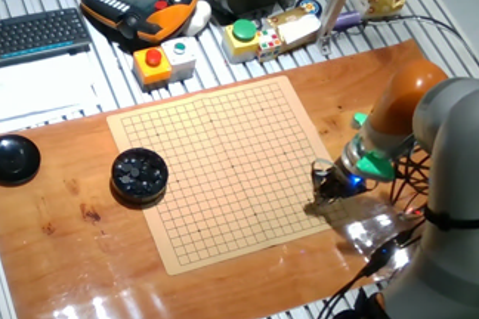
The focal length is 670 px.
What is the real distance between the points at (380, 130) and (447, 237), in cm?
42.1
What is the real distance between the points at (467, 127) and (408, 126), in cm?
39.3
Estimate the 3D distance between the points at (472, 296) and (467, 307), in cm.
1.9
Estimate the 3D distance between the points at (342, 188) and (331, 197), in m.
0.047
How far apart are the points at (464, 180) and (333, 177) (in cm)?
61.6
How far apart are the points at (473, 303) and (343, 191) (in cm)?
61.2
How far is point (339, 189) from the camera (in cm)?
148.8
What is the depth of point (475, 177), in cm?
82.4
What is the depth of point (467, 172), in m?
0.826
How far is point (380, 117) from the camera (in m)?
1.240
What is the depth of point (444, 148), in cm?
84.6
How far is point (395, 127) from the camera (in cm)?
121.7
